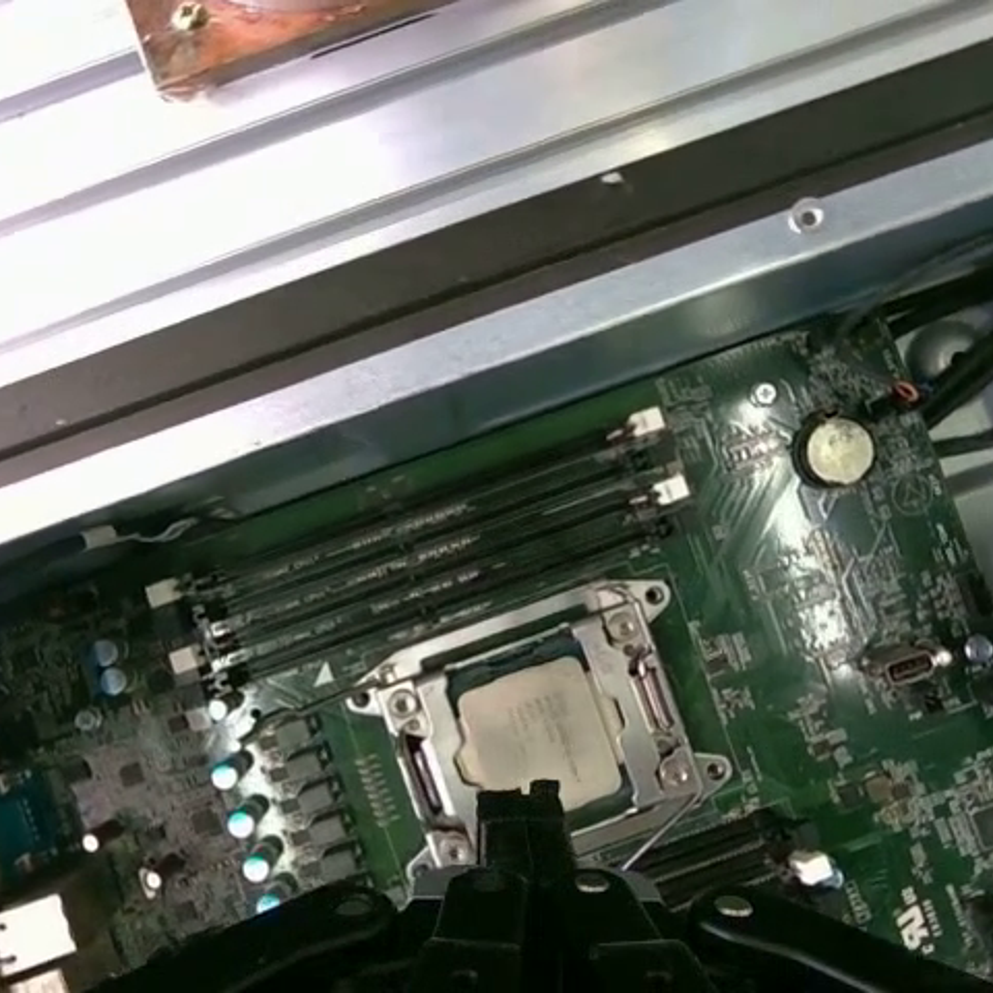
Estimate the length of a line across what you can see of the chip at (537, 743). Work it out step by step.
True span ≈ 4.6 cm
Edge pixels: (461, 773), (608, 716)
Span in pixels = √((608 − 461)² + (773 − 716)²) = 158 px
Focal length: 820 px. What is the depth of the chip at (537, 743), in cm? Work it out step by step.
Depth = focal length × true span / span in pixels = 820 × 4.6 / 158 = 23.9 cm
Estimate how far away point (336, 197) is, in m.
0.277
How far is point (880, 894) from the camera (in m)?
0.245
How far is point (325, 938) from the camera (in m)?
0.102
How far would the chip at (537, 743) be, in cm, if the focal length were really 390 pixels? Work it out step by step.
Depth = focal length × true span / span in pixels = 390 × 4.6 / 158 = 11.4 cm
